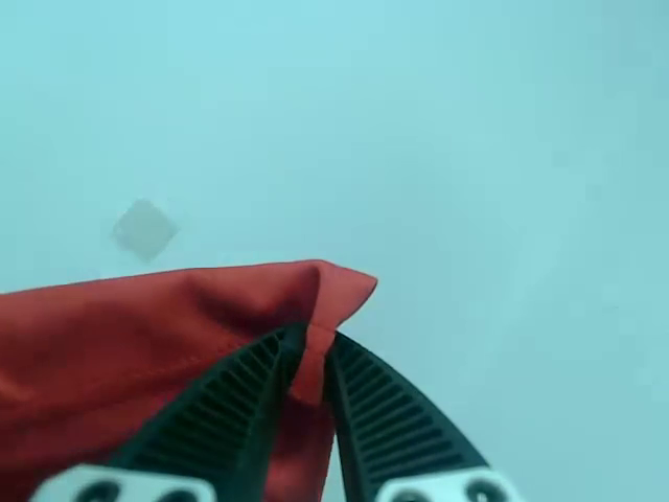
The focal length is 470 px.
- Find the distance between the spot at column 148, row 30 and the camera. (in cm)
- Roughly 54.6 centimetres.
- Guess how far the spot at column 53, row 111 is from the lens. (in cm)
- 53.8 centimetres from the camera.
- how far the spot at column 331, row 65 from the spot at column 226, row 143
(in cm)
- About 15.5 centimetres.
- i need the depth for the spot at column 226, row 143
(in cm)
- 55.2 centimetres from the camera.
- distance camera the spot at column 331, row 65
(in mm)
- Looks like 558 millimetres.
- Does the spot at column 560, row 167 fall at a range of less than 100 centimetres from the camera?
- Yes
